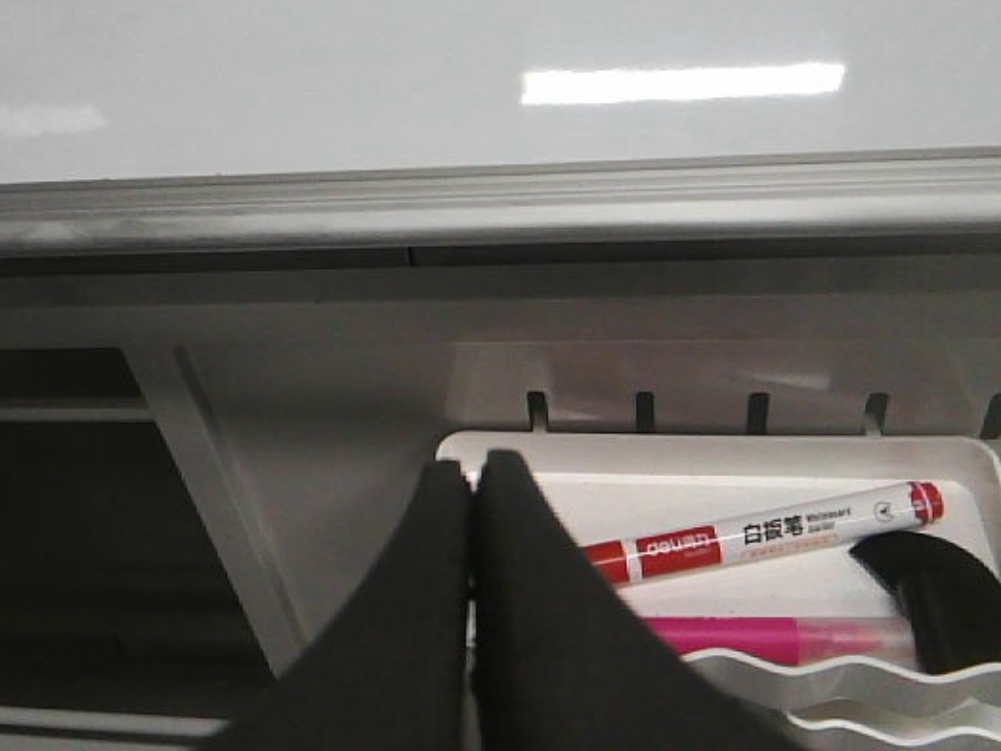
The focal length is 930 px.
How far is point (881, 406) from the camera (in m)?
0.333
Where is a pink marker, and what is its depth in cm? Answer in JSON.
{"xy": [778, 637], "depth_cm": 30.2}
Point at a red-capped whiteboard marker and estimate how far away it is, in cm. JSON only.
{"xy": [768, 534], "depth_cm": 33.0}
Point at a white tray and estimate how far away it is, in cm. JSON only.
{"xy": [721, 455], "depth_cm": 35.2}
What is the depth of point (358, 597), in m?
0.082
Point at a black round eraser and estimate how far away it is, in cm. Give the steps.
Position in the image: (940, 599)
Endpoints: (904, 532), (983, 663)
Size in pixels = √((983 - 904)² + (663 - 532)²) = 153 px
Actual size ≈ 5.0 cm
Depth = focal length × actual size / size in pixels = 930 × 5.0 / 153 = 30.4 cm
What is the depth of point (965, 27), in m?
0.226
